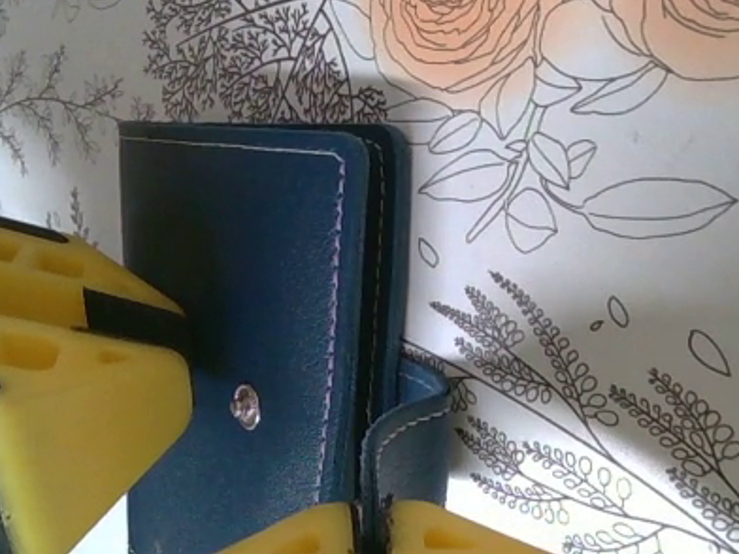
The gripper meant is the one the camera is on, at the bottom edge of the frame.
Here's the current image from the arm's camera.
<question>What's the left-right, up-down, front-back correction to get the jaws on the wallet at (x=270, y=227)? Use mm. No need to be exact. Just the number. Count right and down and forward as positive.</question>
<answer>[-17, -23, 49]</answer>
